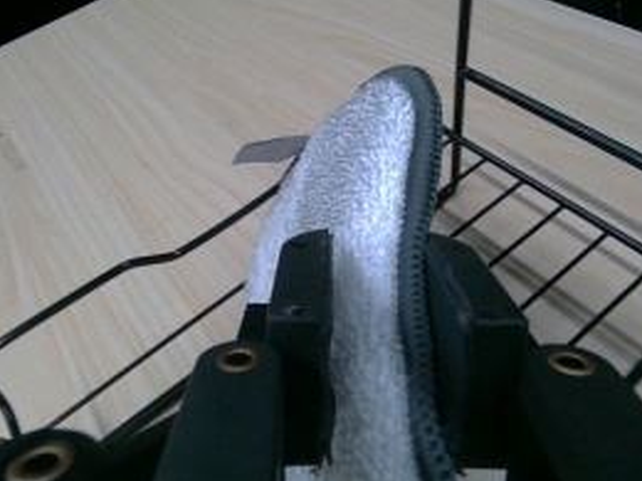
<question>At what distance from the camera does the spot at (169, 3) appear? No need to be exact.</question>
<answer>Depth: 0.41 m.</answer>
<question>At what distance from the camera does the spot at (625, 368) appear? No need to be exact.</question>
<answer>Depth: 0.18 m.</answer>
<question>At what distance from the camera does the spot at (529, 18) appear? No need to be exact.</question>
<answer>Depth: 0.32 m.</answer>
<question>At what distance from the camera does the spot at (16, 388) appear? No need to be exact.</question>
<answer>Depth: 0.22 m.</answer>
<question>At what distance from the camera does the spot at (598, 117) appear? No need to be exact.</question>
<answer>Depth: 0.26 m.</answer>
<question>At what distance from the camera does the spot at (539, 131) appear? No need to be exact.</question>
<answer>Depth: 0.26 m.</answer>
